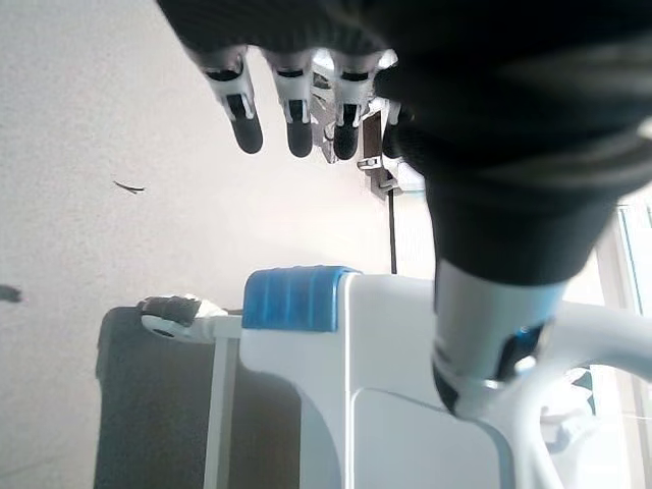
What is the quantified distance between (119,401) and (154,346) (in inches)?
4.06

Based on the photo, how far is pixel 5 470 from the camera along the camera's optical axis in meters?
0.436

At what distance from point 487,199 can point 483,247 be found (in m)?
0.012

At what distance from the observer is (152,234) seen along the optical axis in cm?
63.0

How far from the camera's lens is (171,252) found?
66.1 centimetres

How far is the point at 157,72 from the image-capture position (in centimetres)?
65.9

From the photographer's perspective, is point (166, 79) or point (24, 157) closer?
point (24, 157)

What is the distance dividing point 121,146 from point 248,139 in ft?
1.861

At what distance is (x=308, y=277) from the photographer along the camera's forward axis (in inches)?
12.76

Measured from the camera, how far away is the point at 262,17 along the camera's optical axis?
72 mm

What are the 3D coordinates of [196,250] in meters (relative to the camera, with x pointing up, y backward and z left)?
(0.028, -0.708, 0.299)

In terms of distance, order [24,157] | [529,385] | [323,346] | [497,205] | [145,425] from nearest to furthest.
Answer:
[497,205], [529,385], [323,346], [24,157], [145,425]

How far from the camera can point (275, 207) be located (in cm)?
94.0

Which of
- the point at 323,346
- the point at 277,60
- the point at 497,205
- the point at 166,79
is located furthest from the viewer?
the point at 166,79

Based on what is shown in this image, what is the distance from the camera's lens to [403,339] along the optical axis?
283mm

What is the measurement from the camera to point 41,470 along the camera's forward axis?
0.470m

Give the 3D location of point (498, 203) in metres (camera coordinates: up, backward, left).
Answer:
(0.012, -0.063, -0.033)

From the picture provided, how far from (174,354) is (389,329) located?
53.3 centimetres

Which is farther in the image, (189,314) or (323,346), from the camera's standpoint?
(189,314)

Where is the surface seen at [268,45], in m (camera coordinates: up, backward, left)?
(0.054, -0.081, 0.016)

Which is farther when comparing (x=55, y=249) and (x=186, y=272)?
(x=186, y=272)

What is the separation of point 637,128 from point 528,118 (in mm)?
18

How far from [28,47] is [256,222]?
513mm
